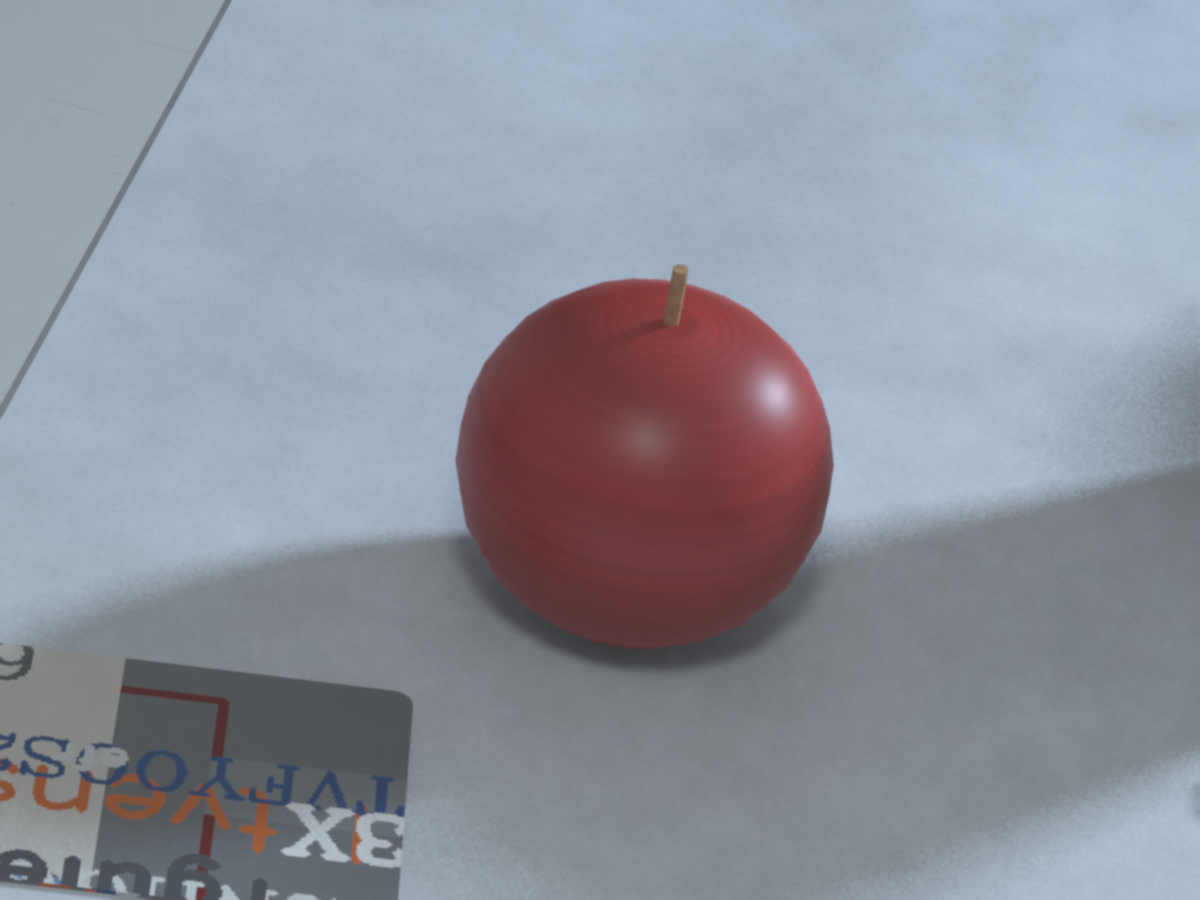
- Camera-to-surface at (322, 695) range?
[A] 135.9 centimeters
[B] 38.4 centimeters
[C] 72.2 centimeters
[D] 20.4 centimeters
- C
- Could you estimate how far the surface at (326, 665) is from the camera?
[A] 33.3 centimeters
[B] 72.9 centimeters
- B
- Can you tell me which is farther away, the surface at (608, 266) or the surface at (499, 762)?
[A] the surface at (499, 762)
[B] the surface at (608, 266)
- B
- What's the z-distance of the surface at (874, 790) from the camera?
[A] 34.0 centimeters
[B] 72.4 centimeters
[C] 154.1 centimeters
- B
